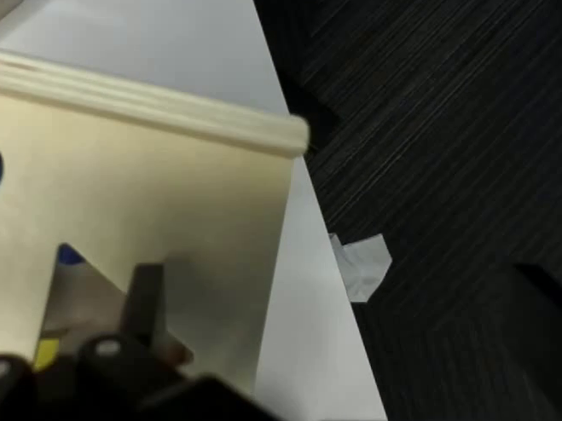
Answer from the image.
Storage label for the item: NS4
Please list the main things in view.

Light-wood object, white surface, dark floor, white scrap, black gripper parts

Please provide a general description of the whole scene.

The photo looks down on a pale, wood-coloured object with a raised edge, set against a white surface. Black gripper parts appear at the lower left, and a dark, striped floor fills the right side. A small, creased white scrap is visible beside the edge of the white surface.

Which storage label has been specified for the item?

The specified storage label is NS4.

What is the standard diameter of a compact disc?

A standard compact disc is 120 millimetres in diameter.

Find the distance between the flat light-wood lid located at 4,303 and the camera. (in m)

0.15

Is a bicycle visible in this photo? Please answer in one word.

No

